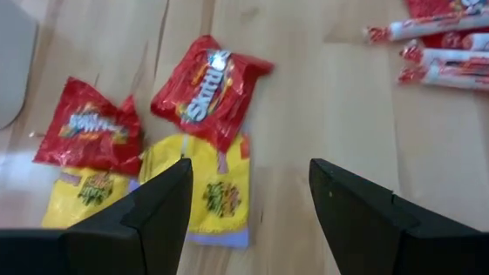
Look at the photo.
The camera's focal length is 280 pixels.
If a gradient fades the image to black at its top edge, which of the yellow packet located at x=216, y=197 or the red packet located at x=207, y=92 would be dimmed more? the red packet
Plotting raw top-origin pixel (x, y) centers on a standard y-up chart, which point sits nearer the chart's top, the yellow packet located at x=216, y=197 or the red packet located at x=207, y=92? the yellow packet
